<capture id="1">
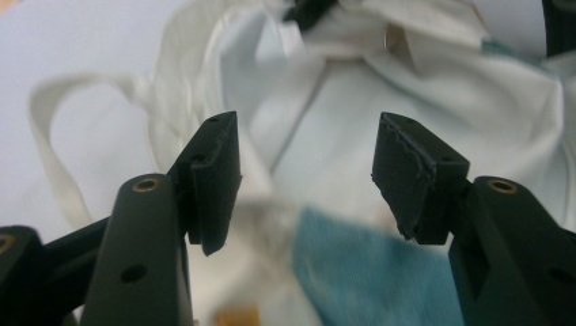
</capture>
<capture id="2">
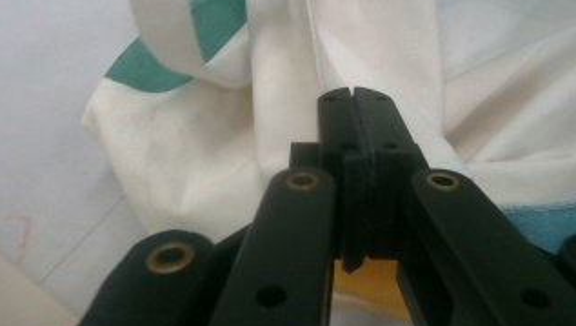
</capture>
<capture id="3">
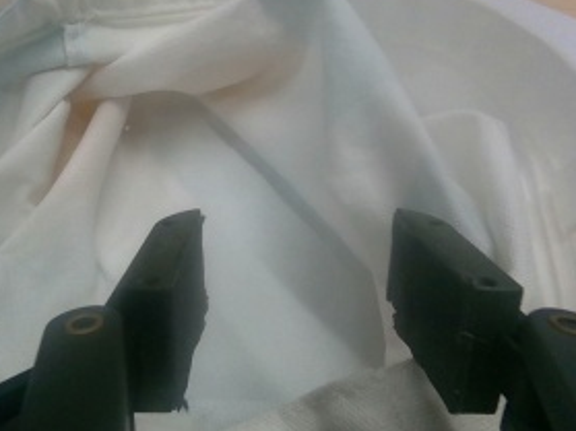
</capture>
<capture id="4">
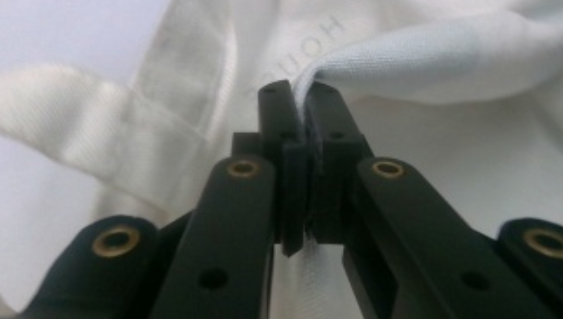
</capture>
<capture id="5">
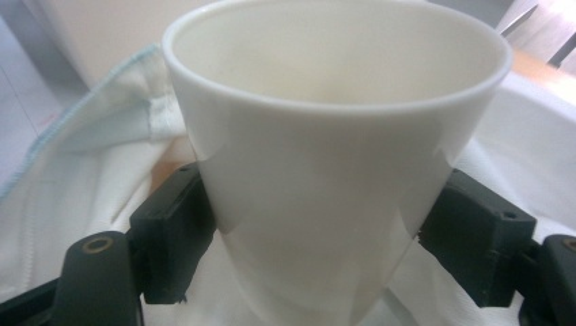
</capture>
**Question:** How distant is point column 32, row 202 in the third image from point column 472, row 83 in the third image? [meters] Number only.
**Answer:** 0.194

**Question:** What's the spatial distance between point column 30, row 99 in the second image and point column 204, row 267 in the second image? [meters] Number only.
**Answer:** 0.174

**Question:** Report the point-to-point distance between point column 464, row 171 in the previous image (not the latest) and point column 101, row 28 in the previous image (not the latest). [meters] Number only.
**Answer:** 0.233

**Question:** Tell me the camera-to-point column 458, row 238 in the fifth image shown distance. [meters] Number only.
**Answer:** 0.075

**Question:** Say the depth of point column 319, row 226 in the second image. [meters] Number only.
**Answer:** 0.069

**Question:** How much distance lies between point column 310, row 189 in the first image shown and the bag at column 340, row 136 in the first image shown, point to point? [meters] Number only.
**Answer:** 0.050

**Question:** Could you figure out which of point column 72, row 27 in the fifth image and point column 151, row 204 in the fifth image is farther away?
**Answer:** point column 72, row 27 in the fifth image

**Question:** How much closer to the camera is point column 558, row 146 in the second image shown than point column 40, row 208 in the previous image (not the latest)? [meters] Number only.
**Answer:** 0.029

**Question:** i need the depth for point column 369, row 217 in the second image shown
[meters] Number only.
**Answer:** 0.089

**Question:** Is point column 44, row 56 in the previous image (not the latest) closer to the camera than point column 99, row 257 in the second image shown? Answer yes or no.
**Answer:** no

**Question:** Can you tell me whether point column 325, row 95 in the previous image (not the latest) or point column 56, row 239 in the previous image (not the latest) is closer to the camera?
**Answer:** point column 325, row 95 in the previous image (not the latest)

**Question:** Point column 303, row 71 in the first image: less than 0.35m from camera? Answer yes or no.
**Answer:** yes

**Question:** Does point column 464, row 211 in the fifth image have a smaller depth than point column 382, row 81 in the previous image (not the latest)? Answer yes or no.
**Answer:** yes

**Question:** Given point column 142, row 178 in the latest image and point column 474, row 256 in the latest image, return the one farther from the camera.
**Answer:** point column 142, row 178 in the latest image

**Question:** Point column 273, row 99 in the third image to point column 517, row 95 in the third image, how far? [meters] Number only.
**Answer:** 0.112

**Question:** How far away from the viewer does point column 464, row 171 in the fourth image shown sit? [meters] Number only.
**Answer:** 0.180

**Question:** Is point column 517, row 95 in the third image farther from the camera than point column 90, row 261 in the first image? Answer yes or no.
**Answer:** yes

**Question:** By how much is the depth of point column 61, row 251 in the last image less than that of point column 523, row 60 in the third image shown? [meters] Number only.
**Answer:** 0.055

